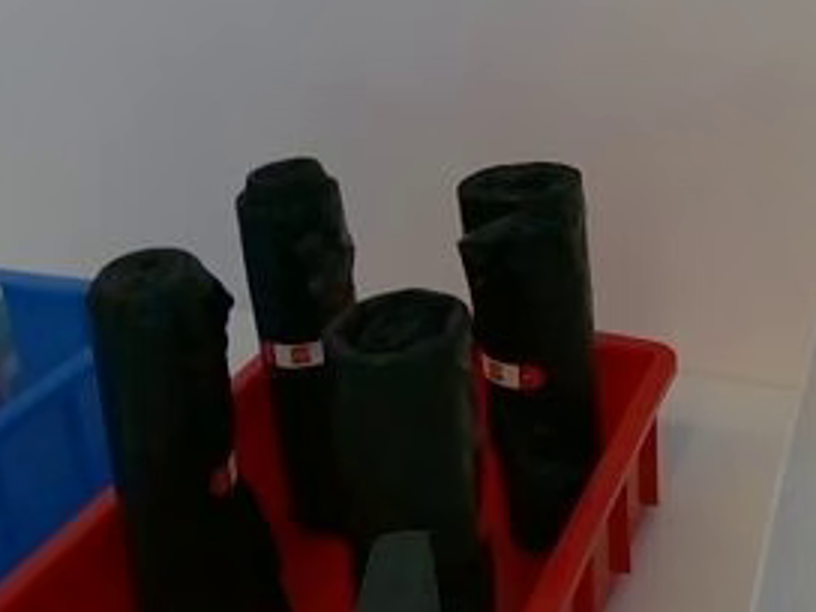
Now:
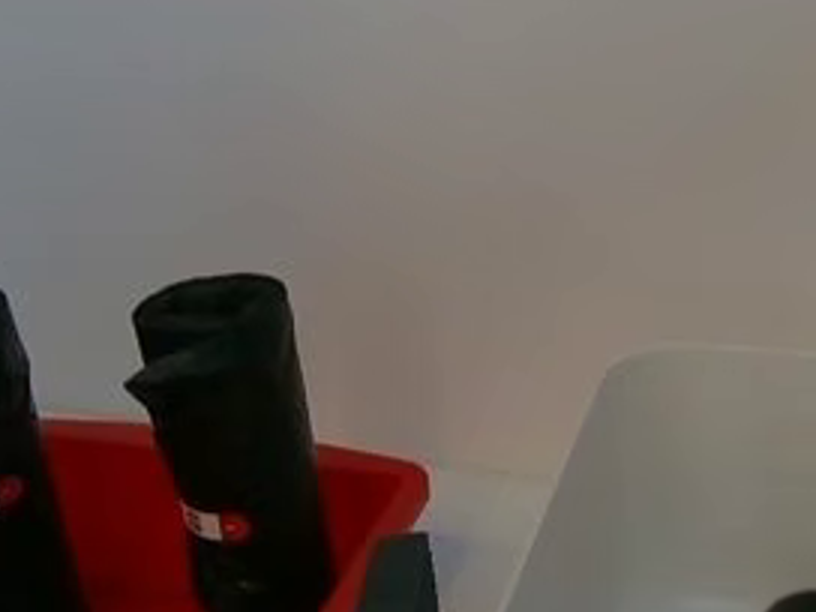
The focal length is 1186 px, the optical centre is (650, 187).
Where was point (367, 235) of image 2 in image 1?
[601, 155]
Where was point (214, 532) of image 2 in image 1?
[514, 381]
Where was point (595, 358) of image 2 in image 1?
[803, 267]
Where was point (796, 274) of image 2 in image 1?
out of view
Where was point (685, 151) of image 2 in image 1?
out of view
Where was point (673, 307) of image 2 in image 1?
out of view
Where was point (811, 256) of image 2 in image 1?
out of view
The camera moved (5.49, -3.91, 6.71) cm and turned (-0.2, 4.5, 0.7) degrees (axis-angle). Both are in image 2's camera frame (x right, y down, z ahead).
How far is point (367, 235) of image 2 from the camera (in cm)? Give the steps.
In image 1: (601, 155)
Lens distortion: small
Without the rotation = (601, 155) rotated by (0.2, -4.5, -0.7) degrees = (507, 152)
Parallax in x = 507 - 367 = 140 px
Pixels from centre = 507 - 650 = -143 px
Depth = (focal length × move right - pixels from centre × move ahead) / parallax = (1186 × 5.49 - (-143) × 6.71) / 140 = (6511.14 - (-959.53)) / 140 = 7470.67 / 140 = 53.4 cm
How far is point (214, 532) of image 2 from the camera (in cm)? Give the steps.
In image 1: (514, 381)
Lens distortion: small
Without the rotation = (514, 381) rotated by (0.2, -4.5, -0.7) degrees = (421, 381)
Parallax in x = 421 - 214 = 207 px
Pixels from centre = 421 - 650 = -229 px
Depth = (focal length × move right - pixels from centre × move ahead) / parallax = (1186 × 5.49 - (-229) × 6.71) / 207 = (6511.14 - (-1536.59)) / 207 = 8047.73 / 207 = 38.9 cm
